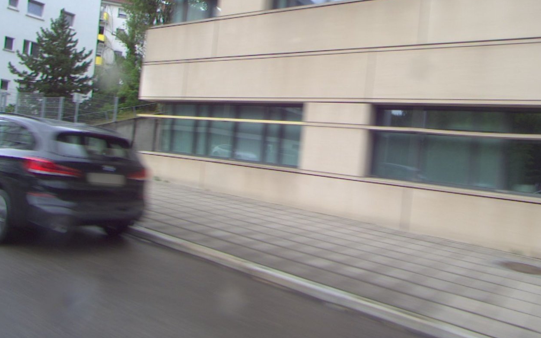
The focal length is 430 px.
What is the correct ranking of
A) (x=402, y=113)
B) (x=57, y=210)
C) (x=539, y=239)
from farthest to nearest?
(x=402, y=113) → (x=539, y=239) → (x=57, y=210)

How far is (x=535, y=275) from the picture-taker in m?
6.54

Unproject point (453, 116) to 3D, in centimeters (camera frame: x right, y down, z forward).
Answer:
(442, -123, 987)

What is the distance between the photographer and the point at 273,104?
11.7 m

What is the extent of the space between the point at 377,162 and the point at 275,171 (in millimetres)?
2773

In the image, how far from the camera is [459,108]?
8.60 metres

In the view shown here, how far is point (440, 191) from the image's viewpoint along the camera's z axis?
8832 mm

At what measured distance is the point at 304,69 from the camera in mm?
11105

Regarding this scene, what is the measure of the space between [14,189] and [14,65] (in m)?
30.8

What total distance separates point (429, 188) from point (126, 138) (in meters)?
16.1

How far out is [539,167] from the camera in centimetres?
807

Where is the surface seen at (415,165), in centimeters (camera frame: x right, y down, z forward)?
(337, -7, 961)

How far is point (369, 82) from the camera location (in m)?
9.90

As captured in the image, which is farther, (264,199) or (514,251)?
(264,199)

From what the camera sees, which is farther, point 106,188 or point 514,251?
point 514,251

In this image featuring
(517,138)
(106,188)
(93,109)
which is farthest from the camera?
(93,109)

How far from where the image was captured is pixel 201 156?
14.5m

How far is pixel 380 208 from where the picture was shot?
9.64m

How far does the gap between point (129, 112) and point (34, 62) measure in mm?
6769

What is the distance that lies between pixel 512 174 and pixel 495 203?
263 centimetres

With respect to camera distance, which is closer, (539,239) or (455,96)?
(539,239)

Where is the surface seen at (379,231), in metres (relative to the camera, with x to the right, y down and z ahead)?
(2.45, 1.36, 9.39)

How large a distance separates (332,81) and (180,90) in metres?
5.73
